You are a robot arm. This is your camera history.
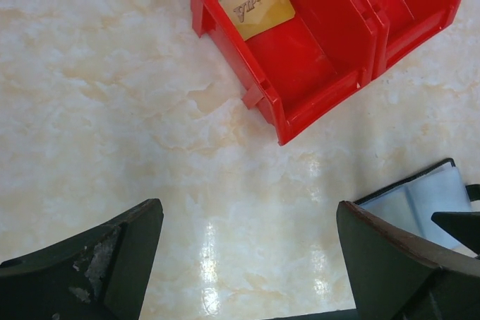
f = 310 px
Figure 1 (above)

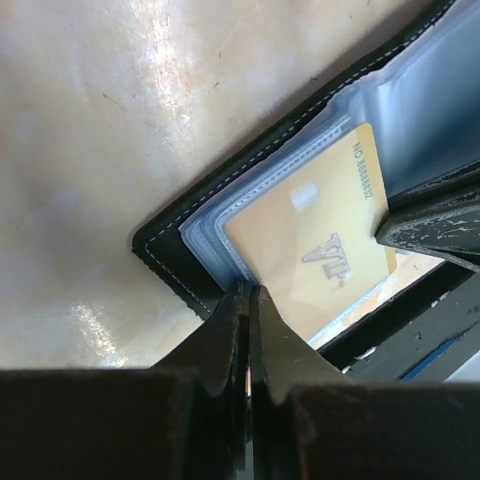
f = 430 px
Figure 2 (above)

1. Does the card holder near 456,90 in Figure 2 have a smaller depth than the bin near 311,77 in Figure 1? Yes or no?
Yes.
